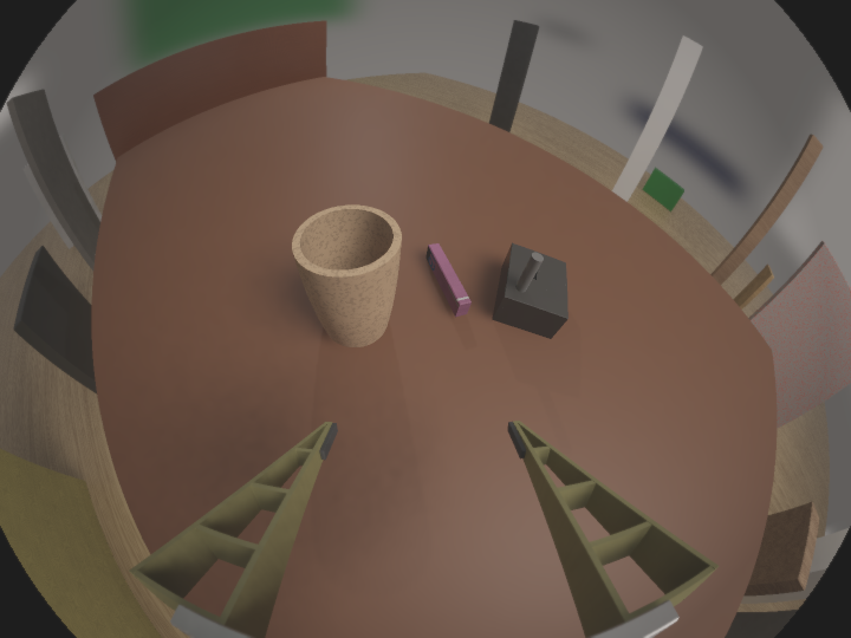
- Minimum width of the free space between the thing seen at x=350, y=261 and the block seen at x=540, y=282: 8 cm
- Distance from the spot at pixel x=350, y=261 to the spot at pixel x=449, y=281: 8 cm
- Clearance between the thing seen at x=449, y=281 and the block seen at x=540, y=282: 2 cm
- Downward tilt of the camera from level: 55 degrees
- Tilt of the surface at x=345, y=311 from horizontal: 87 degrees
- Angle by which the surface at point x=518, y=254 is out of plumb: 90 degrees
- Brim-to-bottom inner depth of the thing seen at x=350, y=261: 8 cm
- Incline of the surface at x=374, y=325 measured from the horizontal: 84 degrees
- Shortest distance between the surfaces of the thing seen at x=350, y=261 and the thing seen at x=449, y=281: 5 cm
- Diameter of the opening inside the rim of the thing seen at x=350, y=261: 6 cm
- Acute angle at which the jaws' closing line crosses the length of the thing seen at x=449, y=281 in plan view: 70 degrees
